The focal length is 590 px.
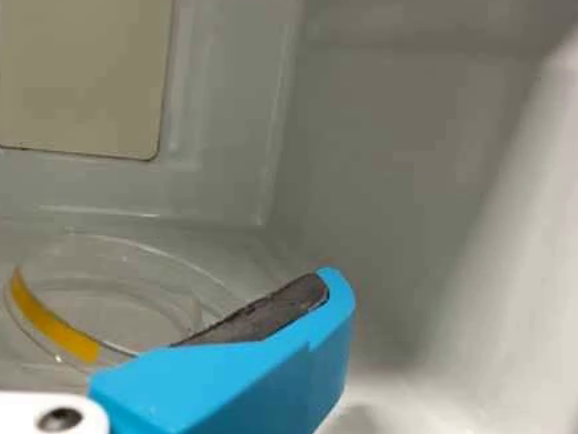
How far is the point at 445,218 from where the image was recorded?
23.4 cm

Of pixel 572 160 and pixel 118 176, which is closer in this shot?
pixel 572 160

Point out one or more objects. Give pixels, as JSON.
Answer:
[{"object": "yellow strip", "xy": [50, 318]}]

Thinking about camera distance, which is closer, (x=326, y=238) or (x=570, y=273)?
(x=570, y=273)

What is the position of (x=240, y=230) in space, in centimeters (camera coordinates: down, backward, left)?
(0.9, -38.2, 3.1)

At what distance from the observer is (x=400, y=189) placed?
0.264m

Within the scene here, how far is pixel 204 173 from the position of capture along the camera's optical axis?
0.370 m

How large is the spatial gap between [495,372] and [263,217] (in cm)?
21.0

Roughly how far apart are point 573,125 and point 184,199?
0.241 metres

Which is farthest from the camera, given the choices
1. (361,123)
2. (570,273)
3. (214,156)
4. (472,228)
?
(214,156)

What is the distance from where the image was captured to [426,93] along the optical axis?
0.819ft

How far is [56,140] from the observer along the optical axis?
1.118 ft

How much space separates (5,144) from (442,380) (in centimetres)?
26.5

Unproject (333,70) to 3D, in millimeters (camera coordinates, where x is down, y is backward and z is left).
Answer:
(-79, -326, -24)

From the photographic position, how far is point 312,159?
344 millimetres

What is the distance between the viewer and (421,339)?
0.242 m

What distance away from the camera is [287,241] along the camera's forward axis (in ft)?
1.200

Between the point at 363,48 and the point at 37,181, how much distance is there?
0.660ft
